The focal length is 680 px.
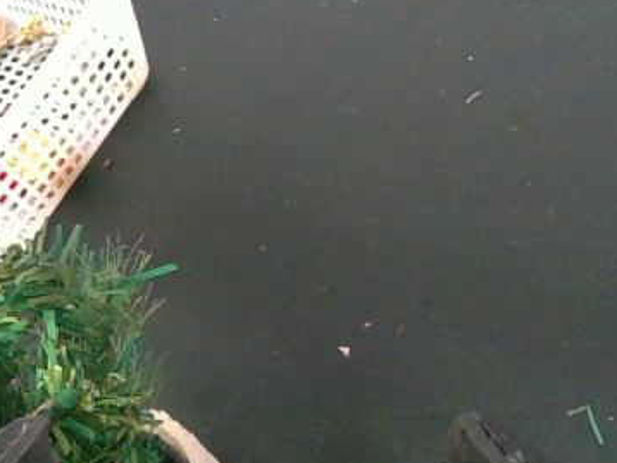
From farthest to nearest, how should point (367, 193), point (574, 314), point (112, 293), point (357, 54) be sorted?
point (357, 54)
point (367, 193)
point (574, 314)
point (112, 293)

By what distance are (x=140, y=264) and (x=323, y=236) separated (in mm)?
117

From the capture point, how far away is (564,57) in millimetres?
392

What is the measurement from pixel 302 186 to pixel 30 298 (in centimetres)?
24.9

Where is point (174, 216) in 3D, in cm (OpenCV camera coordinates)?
(-8.5, -1.0, 42.3)

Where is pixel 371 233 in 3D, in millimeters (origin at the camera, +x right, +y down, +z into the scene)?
(34, 1, 379)

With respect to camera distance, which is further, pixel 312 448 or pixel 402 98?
pixel 402 98

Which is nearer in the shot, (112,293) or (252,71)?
(112,293)

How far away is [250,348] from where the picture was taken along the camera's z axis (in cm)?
36.9

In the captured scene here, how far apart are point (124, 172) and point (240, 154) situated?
8.6cm

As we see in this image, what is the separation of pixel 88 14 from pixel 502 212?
254mm

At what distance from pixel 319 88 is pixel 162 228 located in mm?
134

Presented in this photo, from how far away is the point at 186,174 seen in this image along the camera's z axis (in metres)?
0.436

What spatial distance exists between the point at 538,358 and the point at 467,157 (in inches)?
4.57

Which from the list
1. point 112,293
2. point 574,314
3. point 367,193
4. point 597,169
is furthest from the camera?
point 367,193

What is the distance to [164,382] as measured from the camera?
37.5cm

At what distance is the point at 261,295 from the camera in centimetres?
38.1

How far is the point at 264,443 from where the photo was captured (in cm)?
34.4

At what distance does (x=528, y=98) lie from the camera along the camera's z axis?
38.7 cm

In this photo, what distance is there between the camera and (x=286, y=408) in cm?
34.9

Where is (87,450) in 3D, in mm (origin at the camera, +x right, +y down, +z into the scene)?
(-54, 54, 161)

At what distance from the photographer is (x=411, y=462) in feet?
1.054

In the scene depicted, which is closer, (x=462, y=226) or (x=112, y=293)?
(x=112, y=293)
